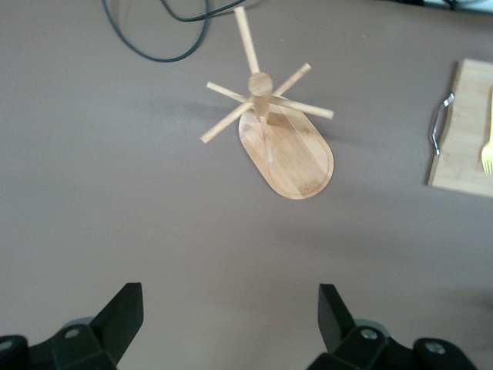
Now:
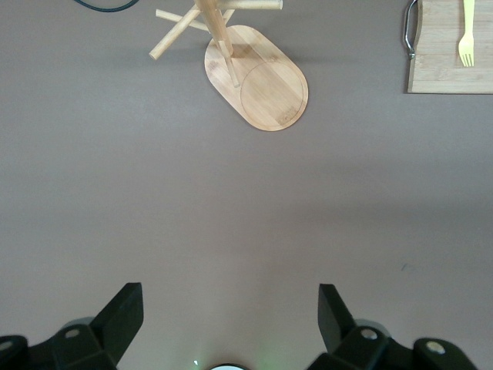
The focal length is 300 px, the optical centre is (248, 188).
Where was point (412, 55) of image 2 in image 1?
[437, 151]
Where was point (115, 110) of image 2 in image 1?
[145, 152]
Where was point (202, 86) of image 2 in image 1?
[233, 145]
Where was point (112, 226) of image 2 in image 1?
[119, 261]
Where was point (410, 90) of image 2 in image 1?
[430, 183]
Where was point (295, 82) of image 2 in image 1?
[322, 157]
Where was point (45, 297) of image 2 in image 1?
[35, 320]
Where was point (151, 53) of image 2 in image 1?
[202, 138]
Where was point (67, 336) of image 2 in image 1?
on the gripper
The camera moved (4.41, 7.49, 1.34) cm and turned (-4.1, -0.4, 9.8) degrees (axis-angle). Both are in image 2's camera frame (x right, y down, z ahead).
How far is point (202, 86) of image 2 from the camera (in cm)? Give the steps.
In image 1: (233, 145)
Lens distortion: small
Without the rotation = (233, 145) rotated by (4.1, 0.4, -9.8) degrees = (226, 126)
Shift in y = 126 - 86 = 40 px
Pixels from centre = 126 - 188 = -62 px
Depth = (focal length * move down - pixels from centre * move ahead) / shift = (300 * 7.49 - (-62) * 1.34) / 40 = (2247 - (-83.08)) / 40 = 2330.08 / 40 = 58.3 cm
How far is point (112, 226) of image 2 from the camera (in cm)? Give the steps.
In image 1: (119, 261)
Lens distortion: small
Without the rotation = (119, 261) rotated by (4.1, 0.4, -9.8) degrees = (136, 259)
Shift in y = 259 - 226 = 33 px
Pixels from centre = 259 - 188 = 71 px
Depth = (focal length * move down - pixels from centre * move ahead) / shift = (300 * 7.49 - 71 * 1.34) / 33 = (2247 - 95.14) / 33 = 2151.86 / 33 = 65.2 cm
